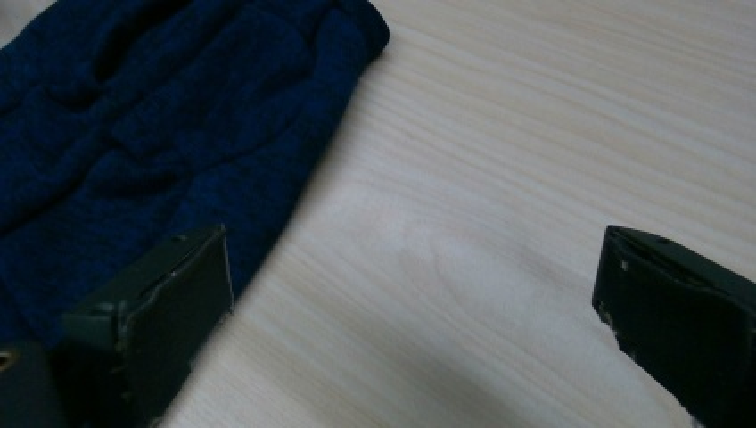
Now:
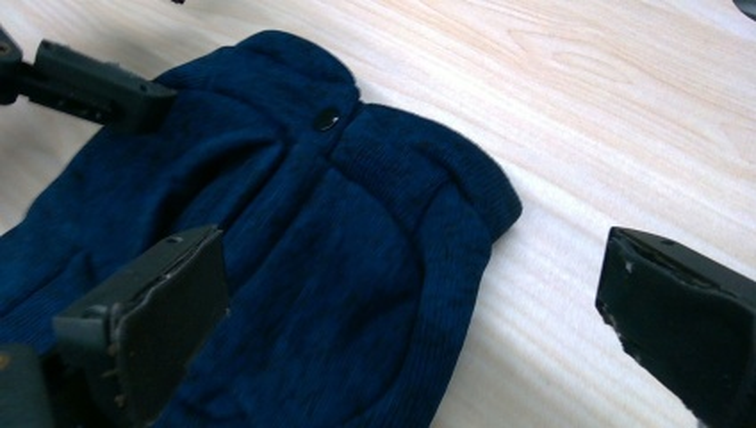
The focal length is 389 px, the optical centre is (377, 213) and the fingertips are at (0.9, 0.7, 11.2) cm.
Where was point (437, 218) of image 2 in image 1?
[325, 24]
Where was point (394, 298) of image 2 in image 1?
[296, 74]
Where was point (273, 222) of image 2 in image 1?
[205, 25]
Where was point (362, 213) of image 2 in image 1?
[272, 26]
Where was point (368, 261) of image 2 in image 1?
[275, 48]
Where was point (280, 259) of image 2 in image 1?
[212, 53]
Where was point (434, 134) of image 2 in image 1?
out of view
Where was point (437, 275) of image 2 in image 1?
[325, 54]
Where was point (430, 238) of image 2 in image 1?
[321, 35]
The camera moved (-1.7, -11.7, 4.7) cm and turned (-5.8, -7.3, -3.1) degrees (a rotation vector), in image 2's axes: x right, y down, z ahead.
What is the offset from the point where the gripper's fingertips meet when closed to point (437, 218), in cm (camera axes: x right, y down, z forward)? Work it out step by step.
In image 1: (325, 24)
Lens distortion: small
Corrected for the turn = (325, 24) rotated by (5.8, 7.3, 3.1) degrees = (385, -27)
Shift in y = -27 - 218 = -245 px
Pixels from centre = -27 - 213 = -240 px
Depth = (focal length * move down - pixels from centre * move ahead) / shift = (389 * (-11.7) - (-240) * 4.7) / (-245) = (-4551.3 - (-1128)) / (-245) = -3423.3 / (-245) = 14.0 cm
Right of the camera = (x - centre x) * depth / focal length = (437 - 377) * 14.0 / 389 = 2.2 cm
Down from the camera = (y - centre y) * depth / focal length = (218 - 213) * 14.0 / 389 = 0.2 cm
Offset = (right, down, depth) - fingertips = (2.2, 0.2, 14.0) - (0.9, 0.7, 11.2) = (1.3, -0.5, 2.8) cm
Between the fingers? no
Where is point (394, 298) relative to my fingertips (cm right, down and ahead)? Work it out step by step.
In image 1: (296, 74)
Lens distortion: small
Corrected for the turn = (296, 74) rotated by (5.8, 7.3, 3.1) degrees = (353, 28)
Shift in y = 28 - 298 = -270 px
Pixels from centre = 28 - 213 = -185 px
Depth = (focal length * move down - pixels from centre * move ahead) / shift = (389 * (-11.7) - (-185) * 4.7) / (-270) = (-4551.3 - (-869.5)) / (-270) = -3681.8 / (-270) = 13.6 cm
Right of the camera = (x - centre x) * depth / focal length = (394 - 377) * 13.6 / 389 = 0.6 cm
Down from the camera = (y - centre y) * depth / focal length = (298 - 213) * 13.6 / 389 = 3.0 cm
Offset = (right, down, depth) - fingertips = (0.6, 3.0, 13.6) - (0.9, 0.7, 11.2) = (-0.3, 2.3, 2.4) cm
Between the fingers? no
